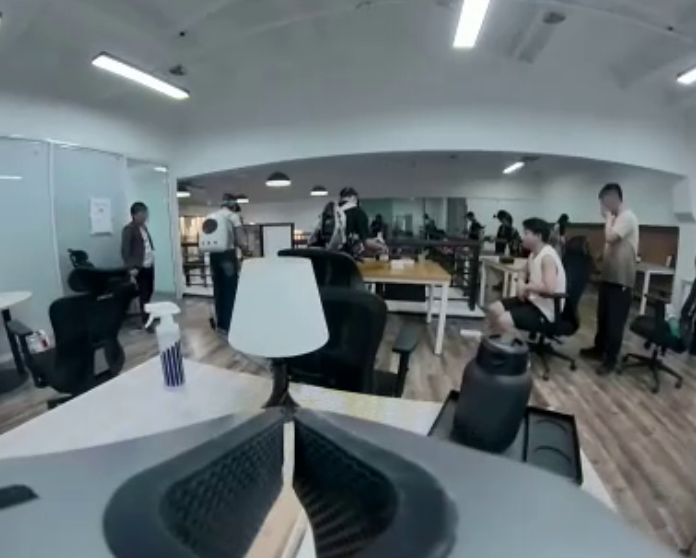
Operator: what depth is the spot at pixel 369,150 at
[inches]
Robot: approximately 130.5 in
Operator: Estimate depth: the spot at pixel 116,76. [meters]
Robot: approximately 2.386 m
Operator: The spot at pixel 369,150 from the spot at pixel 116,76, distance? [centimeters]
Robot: approximately 353.9 cm
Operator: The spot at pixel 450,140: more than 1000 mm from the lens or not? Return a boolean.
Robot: true
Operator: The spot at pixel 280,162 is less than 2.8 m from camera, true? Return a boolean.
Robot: false
